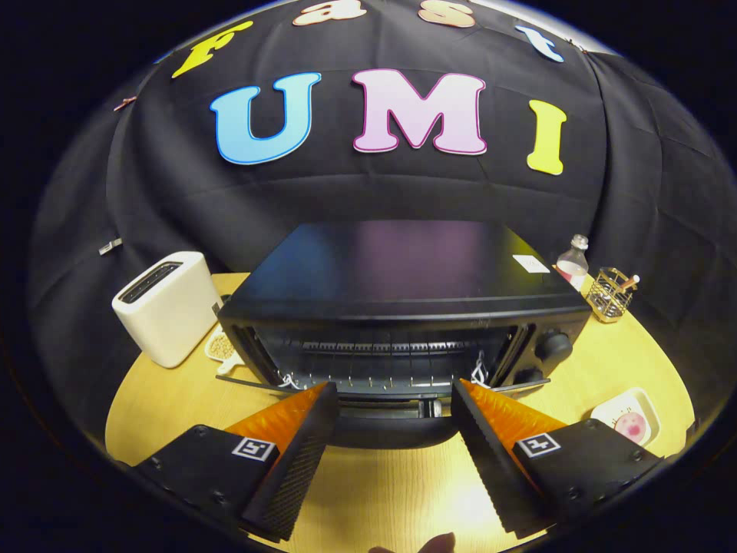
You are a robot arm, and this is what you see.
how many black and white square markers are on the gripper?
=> there are two, one on each side.
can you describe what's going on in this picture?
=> a two-jawed gripper is reaching toward a black oven on a light wooden table, with a white appliance, a bottle and a few small items around it. behind the table hangs a dark cloth with big colorful letters on it.
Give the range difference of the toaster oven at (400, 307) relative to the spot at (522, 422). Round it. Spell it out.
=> eleven centimetres
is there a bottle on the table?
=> yes, there's a clear bottle toward the right side, by the back corner of the oven.
